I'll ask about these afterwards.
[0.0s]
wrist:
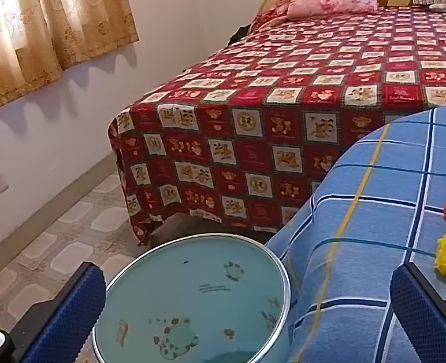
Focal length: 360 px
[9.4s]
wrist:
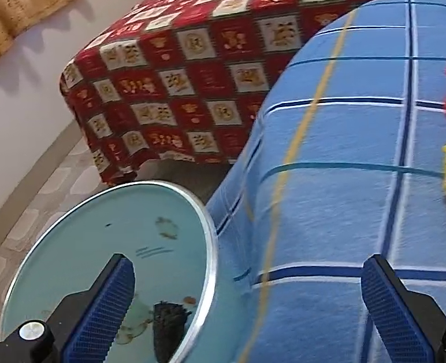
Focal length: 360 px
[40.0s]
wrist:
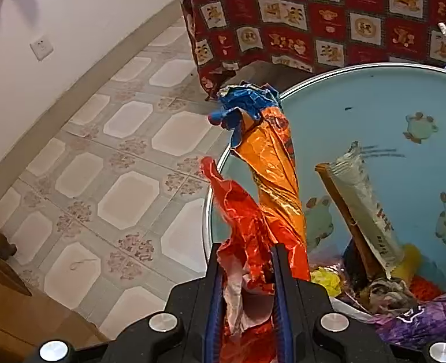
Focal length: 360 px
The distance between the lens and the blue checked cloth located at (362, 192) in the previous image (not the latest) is 0.202 metres.
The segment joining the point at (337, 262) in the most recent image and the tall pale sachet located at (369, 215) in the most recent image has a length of 0.080 metres.
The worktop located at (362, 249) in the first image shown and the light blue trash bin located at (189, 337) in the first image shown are 0.303 metres apart.
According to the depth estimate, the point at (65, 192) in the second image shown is 1.591 metres from the camera.
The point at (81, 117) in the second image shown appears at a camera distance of 1.065 metres.
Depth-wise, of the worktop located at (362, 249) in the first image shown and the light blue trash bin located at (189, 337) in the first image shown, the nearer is the worktop.
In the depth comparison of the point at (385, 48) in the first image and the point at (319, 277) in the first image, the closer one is the point at (319, 277) in the first image.
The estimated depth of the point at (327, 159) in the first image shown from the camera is 0.877 metres.
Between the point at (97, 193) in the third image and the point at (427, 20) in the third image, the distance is 1.083 metres.
